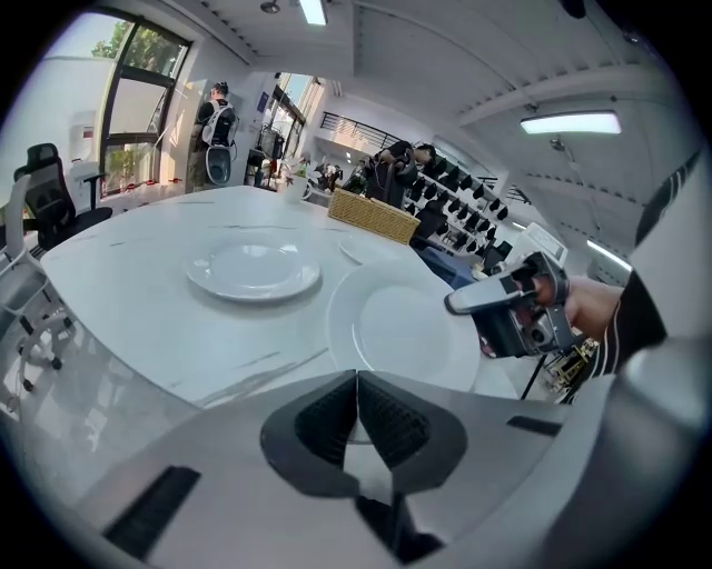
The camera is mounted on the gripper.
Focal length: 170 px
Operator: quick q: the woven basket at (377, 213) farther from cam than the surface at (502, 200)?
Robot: no
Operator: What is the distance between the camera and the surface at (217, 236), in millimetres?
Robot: Estimated at 204 millimetres.
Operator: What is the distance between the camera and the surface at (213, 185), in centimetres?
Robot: It's roughly 157.1 centimetres from the lens.
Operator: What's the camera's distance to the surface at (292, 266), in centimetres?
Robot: The surface at (292, 266) sits about 20.8 centimetres away.
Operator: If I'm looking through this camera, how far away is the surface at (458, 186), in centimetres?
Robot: It's roughly 215.5 centimetres from the lens.
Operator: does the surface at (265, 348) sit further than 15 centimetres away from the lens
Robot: no
